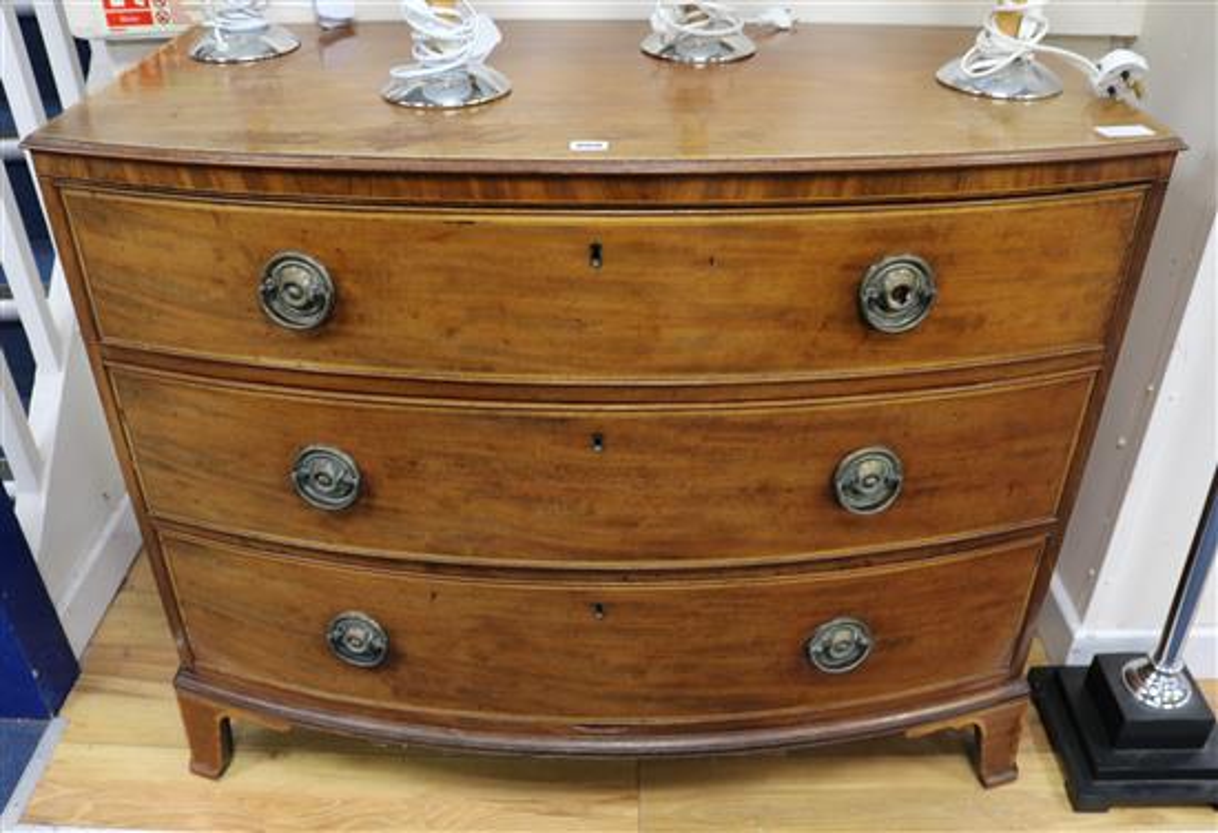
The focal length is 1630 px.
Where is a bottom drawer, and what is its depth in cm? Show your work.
Pixel: (601, 639)
Edge pixels: (189, 632), (1013, 639)
Size in the image = sqrt((1013 - 189)^2 + (639 - 632)^2) = 824 px
Actual size: about 90.3 cm
Depth = focal length * actual size / size in the image = 1630 * 90.3 / 824 = 178.6 cm
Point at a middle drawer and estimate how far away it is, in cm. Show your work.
Pixel: (599, 468)
Edge pixels: (140, 468), (1064, 475)
Size in the image = sqrt((1064 - 140)^2 + (475 - 468)^2) = 924 px
Actual size: about 94.3 cm
Depth = focal length * actual size / size in the image = 1630 * 94.3 / 924 = 166.4 cm
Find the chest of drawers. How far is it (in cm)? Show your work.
Pixel: (605, 386)
Edge pixels: (100, 377), (1101, 395)
Size in the image = sqrt((1101 - 100)^2 + (395 - 377)^2) = 1001 px
Actual size: about 99.9 cm
Depth = focal length * actual size / size in the image = 1630 * 99.9 / 1001 = 162.7 cm
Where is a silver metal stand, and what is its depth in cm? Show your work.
Pixel: (1004, 80)
Edge pixels: (935, 76), (1059, 83)
Size in the image = sqrt((1059 - 935)^2 + (83 - 76)^2) = 124 px
Actual size: about 12.5 cm
Depth = focal length * actual size / size in the image = 1630 * 12.5 / 124 = 164.3 cm
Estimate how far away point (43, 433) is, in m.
2.130
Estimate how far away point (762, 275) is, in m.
1.536
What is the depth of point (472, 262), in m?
1.527
